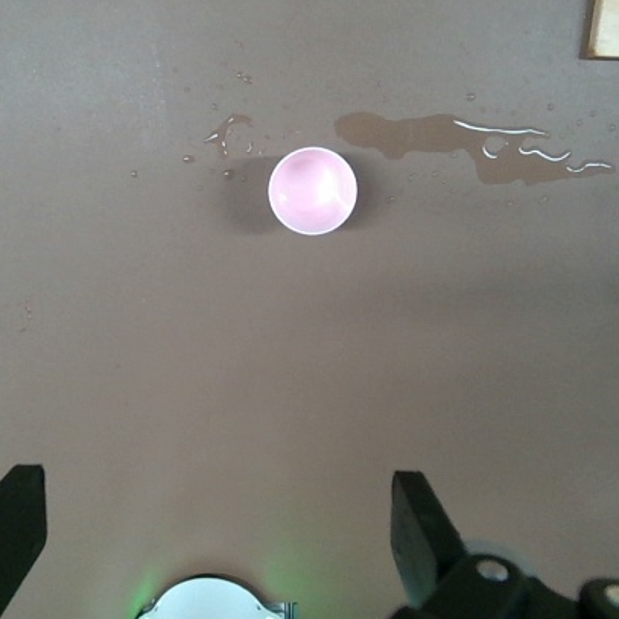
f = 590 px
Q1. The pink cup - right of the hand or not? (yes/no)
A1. Yes

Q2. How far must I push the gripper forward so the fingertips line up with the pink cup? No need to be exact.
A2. The along-axis distance from the fingertips to the pink cup works out to 40 centimetres.

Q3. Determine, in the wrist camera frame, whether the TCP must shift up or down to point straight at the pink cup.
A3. The gripper, to aim squarely at the pink cup, must move in the image up.

